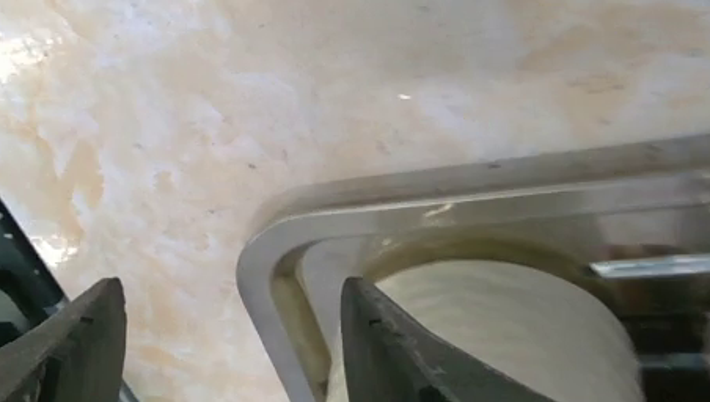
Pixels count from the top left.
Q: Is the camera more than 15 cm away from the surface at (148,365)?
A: yes
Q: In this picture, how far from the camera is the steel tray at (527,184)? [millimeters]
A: 212 mm
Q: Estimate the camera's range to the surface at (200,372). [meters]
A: 0.295 m
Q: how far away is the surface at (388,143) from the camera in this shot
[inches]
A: 8.2 in
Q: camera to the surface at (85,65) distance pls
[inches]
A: 8.0 in
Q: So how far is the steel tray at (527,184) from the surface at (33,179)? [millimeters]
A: 170 mm
